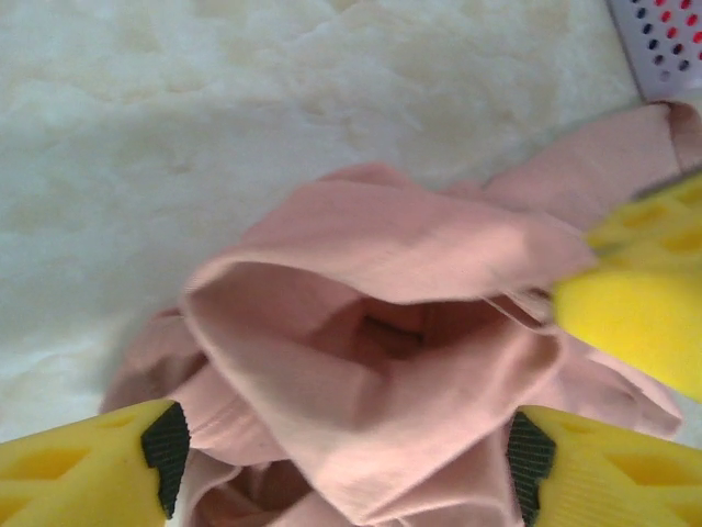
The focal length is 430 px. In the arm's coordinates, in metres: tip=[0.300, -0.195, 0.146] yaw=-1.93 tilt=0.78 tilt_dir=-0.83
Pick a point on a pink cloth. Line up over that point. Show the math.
Pink cloth: at (420, 291)
Spot straight below the gripper: (235, 390)
Gap right in the image ~ 0.018 m
Gap up in the image ~ 0.030 m
Image right, in the arm's axes = (cos(yaw), sin(yaw)) = (cos(-1.93), sin(-1.93)) = (-0.352, -0.936)
Image up, in the arm's axes = (-sin(yaw), cos(yaw)) = (0.936, -0.352)
Move = gap right * image right + gap up * image up = 0.018 * (-0.352, -0.936) + 0.030 * (0.936, -0.352) = (0.022, -0.027) m
Target = tip + move = (0.300, -0.195) + (0.022, -0.027) = (0.322, -0.222) m
Length of the move = sqrt(0.022**2 + (-0.027)**2) = 0.035 m
Already lined up (within 0.02 m)? 0.035 >= 0.02, so no
